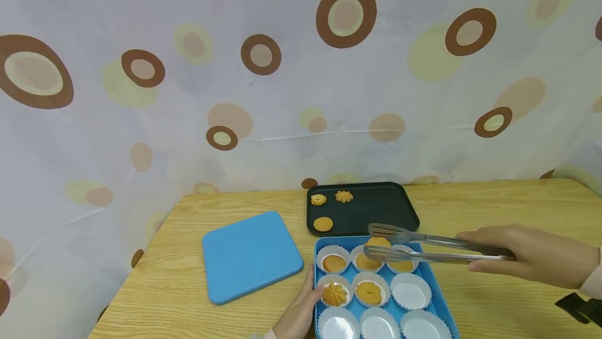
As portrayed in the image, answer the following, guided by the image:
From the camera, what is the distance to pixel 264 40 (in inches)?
16.95

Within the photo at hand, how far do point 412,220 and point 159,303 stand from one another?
0.524 metres

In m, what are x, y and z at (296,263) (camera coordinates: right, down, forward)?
(-0.010, 0.203, 0.479)

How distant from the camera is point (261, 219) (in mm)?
582

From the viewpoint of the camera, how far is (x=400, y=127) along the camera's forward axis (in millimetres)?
540

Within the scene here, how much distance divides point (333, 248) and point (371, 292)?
0.101 m

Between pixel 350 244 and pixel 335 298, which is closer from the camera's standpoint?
pixel 335 298

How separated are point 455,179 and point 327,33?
1.570 feet

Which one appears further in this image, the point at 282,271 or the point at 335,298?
the point at 282,271

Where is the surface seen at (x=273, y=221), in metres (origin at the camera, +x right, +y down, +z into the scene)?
(-0.064, 0.135, 0.570)

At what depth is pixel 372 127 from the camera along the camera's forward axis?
21.38 inches

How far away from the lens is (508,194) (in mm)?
571

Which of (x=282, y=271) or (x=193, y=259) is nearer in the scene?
(x=282, y=271)

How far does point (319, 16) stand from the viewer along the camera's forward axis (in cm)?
40.8

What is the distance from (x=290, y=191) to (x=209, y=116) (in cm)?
28.7

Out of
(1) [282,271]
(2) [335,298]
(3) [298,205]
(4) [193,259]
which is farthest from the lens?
(3) [298,205]

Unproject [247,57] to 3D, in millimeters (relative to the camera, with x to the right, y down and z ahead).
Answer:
(-100, -228, 450)

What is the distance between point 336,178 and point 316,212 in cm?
11.9

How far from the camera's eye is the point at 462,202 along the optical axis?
56.8 centimetres

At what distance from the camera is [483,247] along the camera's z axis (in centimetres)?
34.0

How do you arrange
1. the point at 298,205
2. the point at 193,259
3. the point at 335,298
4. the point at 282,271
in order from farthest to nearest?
the point at 298,205 → the point at 193,259 → the point at 282,271 → the point at 335,298

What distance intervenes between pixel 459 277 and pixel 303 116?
43.6 centimetres

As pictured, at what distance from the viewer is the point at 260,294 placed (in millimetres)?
440
